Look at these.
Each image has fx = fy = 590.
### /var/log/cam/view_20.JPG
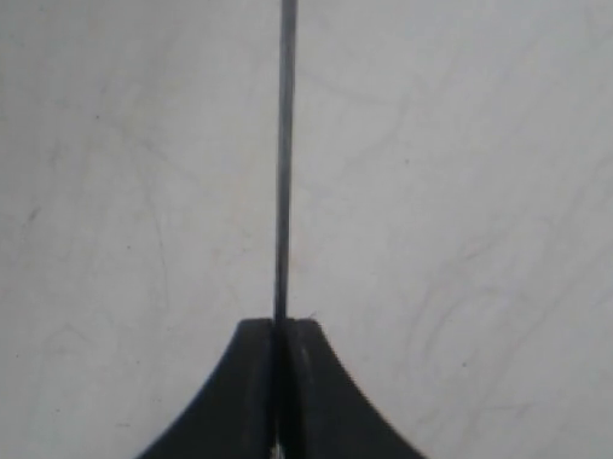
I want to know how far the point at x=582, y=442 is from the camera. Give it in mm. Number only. 174
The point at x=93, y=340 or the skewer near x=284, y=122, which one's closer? skewer near x=284, y=122
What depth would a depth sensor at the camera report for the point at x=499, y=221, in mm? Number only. 153
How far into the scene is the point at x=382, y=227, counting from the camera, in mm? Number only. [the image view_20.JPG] 156
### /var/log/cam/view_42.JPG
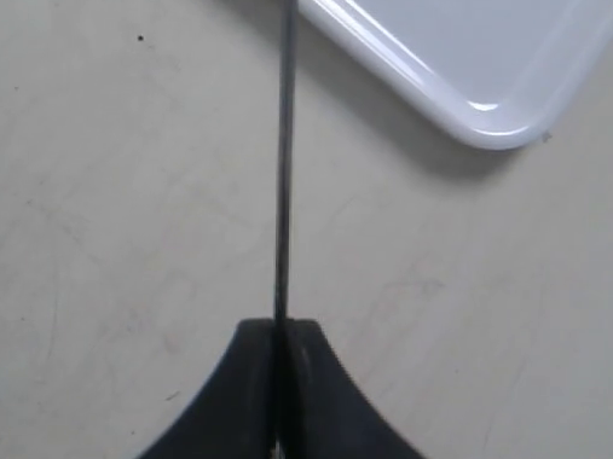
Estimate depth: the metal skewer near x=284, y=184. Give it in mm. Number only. 210
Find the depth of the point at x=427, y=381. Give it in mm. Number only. 223
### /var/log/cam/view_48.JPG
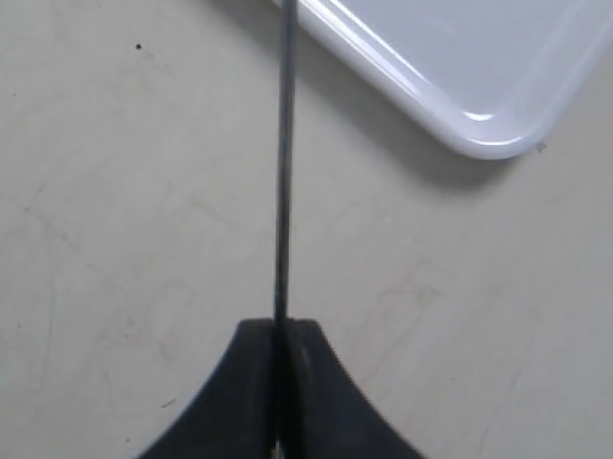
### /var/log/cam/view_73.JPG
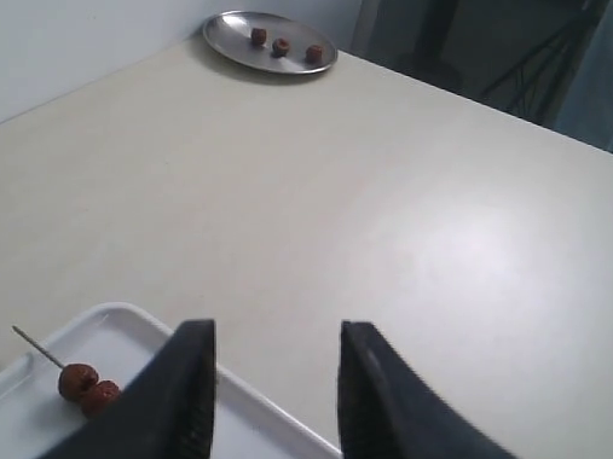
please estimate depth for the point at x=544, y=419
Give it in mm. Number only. 456
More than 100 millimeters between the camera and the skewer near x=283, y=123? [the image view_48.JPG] Yes
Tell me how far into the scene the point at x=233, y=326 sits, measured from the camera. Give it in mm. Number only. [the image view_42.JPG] 205
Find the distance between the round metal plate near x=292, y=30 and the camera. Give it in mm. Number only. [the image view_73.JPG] 950
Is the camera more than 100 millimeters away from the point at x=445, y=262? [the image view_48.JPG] Yes
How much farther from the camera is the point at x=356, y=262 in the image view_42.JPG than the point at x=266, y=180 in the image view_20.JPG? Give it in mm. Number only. 62
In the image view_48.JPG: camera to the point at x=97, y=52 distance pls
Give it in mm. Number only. 195
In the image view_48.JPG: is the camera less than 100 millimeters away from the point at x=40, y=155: No
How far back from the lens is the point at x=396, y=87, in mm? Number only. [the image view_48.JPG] 217
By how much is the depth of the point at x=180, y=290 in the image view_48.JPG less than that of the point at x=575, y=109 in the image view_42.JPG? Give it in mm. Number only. 36
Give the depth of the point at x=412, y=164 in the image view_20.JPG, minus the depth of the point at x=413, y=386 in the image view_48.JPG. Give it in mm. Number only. -74
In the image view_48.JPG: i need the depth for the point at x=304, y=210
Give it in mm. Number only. 213
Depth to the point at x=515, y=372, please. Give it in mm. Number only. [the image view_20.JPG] 168
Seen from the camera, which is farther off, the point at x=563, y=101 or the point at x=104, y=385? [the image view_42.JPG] point at x=563, y=101
